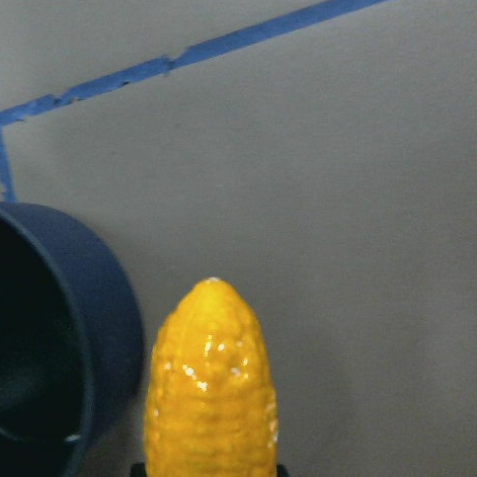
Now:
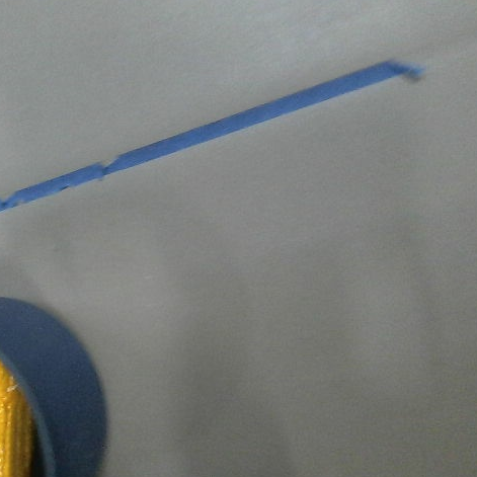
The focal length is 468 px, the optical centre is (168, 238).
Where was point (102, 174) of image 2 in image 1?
[168, 69]
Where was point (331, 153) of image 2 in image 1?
[438, 45]
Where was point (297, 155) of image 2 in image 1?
[396, 47]
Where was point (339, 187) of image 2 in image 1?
[444, 85]
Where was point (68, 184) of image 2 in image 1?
[129, 80]
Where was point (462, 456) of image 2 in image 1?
out of view
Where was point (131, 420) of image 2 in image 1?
hidden
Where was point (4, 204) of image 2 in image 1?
[58, 101]
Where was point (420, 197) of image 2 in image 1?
out of view
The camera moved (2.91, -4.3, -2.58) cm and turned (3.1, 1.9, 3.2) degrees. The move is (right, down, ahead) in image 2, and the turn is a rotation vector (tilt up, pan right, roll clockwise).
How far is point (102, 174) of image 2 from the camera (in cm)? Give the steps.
In image 1: (168, 69)
Lens distortion: small
Without the rotation = (168, 69) rotated by (-3.1, -1.9, -3.2) degrees = (144, 98)
Disparity in y = 98 - 174 = -76 px
Pixels from centre = 98 - 238 = -140 px
Depth = (focal length * move down - pixels from centre * move ahead) / disparity = (468 * (-4.3) - (-140) * (-2.58)) / (-76) = (-2012.4 - 361.2) / (-76) = -2373.6 / (-76) = 31.2 cm
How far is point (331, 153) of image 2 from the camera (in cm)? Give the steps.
In image 1: (438, 45)
Lens distortion: small
Without the rotation = (438, 45) rotated by (-3.1, -1.9, -3.2) degrees = (402, 63)
Disparity in y = 63 - 153 = -90 px
Pixels from centre = 63 - 238 = -175 px
Depth = (focal length * move down - pixels from centre * move ahead) / disparity = (468 * (-4.3) - (-175) * (-2.58)) / (-90) = (-2012.4 - 451.5) / (-90) = -2463.9 / (-90) = 27.4 cm
